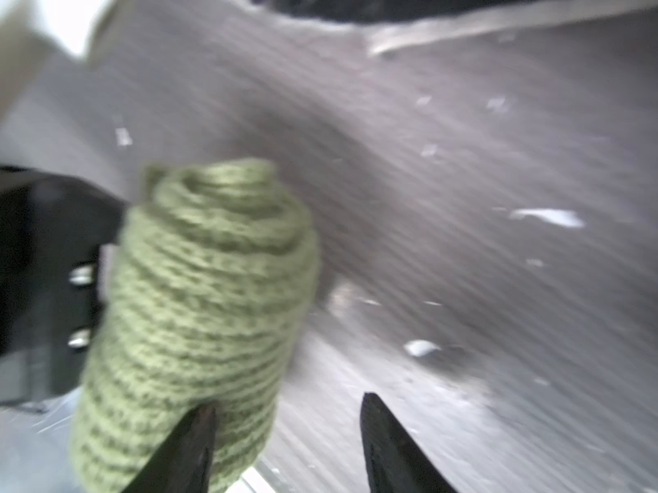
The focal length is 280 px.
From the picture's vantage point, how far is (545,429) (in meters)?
0.107

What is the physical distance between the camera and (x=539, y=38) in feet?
0.286

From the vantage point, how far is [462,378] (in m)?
0.113

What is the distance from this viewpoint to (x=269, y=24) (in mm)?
112

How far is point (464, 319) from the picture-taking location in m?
0.109

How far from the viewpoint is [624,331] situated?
95 mm

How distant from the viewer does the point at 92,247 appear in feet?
0.261

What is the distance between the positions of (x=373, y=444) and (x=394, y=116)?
101 millimetres

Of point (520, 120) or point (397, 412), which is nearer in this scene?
point (520, 120)

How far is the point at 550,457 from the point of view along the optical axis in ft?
0.357

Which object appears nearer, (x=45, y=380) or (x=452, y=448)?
(x=45, y=380)

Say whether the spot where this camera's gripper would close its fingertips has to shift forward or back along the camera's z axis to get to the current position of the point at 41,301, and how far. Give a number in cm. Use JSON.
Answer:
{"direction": "back", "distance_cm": 2.0}

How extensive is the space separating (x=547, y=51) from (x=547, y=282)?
65 millimetres

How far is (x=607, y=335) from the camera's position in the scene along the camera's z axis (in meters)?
0.097

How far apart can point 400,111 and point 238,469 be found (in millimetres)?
124

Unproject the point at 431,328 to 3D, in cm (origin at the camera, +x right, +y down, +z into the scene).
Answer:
(3.9, 3.0, 11.4)

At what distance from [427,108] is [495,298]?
66 mm

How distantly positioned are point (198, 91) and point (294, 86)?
0.173 ft

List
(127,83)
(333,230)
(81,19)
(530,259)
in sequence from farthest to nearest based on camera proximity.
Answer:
(127,83) → (333,230) → (530,259) → (81,19)

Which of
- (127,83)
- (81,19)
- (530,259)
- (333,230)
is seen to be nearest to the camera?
(81,19)

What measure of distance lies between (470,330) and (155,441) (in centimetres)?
10.8

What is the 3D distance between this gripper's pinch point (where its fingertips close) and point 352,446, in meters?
0.062

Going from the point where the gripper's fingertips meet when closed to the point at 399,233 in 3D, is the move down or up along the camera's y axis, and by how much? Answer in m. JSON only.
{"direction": "up", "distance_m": 0.056}

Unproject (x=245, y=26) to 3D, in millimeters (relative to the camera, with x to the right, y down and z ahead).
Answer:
(-36, -88, 115)

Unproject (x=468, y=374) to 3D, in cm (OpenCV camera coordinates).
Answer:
(5.2, 4.6, 11.3)

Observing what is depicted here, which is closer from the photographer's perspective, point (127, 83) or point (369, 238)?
point (369, 238)

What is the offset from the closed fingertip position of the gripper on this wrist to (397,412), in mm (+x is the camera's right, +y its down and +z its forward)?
(40, 17, 31)
